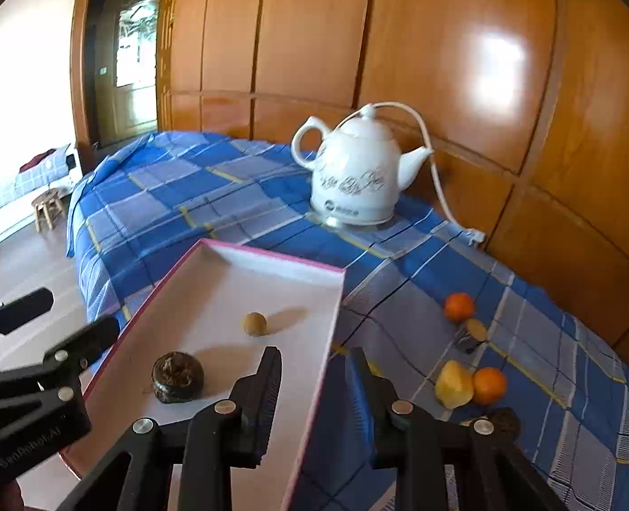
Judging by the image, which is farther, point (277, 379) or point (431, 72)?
point (431, 72)

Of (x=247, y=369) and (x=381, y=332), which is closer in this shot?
(x=247, y=369)

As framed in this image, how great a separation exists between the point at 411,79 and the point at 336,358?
20.32 inches

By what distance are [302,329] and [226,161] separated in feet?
1.781

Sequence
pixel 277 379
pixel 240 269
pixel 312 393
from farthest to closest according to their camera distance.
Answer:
pixel 240 269 → pixel 312 393 → pixel 277 379

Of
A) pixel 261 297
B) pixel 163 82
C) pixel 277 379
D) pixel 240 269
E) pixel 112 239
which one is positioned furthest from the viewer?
pixel 163 82

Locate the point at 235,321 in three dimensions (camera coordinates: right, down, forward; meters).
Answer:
(-0.082, 0.067, 0.271)

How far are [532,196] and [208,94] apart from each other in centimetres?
109.3

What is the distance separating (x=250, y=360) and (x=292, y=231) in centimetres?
22.6

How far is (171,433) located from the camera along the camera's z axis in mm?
59

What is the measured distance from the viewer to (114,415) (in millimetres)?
165

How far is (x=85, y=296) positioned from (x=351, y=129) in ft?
1.600

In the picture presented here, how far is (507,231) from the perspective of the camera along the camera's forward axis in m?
0.431

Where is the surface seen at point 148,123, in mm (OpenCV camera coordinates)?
(-2425, -2013, 3214)

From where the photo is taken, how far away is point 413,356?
262 mm

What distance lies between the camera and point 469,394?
20.5cm

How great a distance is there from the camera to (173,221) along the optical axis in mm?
398

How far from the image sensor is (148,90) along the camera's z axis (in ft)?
9.596

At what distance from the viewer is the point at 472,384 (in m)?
0.219

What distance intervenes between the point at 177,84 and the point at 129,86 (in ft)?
9.962

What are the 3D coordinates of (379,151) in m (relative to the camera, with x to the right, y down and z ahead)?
(0.095, -0.154, 0.382)

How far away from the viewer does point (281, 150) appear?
73.0 cm

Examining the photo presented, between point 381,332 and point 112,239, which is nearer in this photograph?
point 381,332
